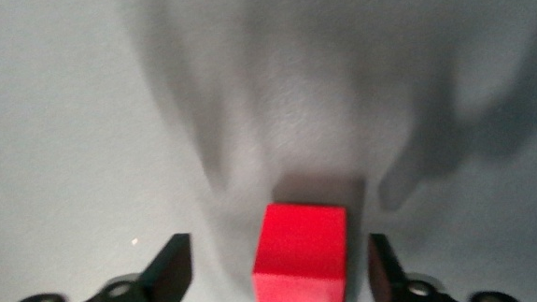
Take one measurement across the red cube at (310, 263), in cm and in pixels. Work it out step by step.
True size ≈ 3.4 cm
Endpoints: (255, 260), (345, 266)
Size in pixels = sqrt((345 - 255)^2 + (266 - 260)^2) = 90 px
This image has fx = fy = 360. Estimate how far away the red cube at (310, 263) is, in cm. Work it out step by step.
Depth = focal length * true size / size in pixels = 360 * 3.4 / 90 = 13.6 cm
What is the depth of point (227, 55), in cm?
12.9
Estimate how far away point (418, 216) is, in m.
0.162
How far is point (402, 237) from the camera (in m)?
0.170
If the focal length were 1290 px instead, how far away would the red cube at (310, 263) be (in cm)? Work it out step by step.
Depth = focal length * true size / size in pixels = 1290 * 3.4 / 90 = 48.7 cm
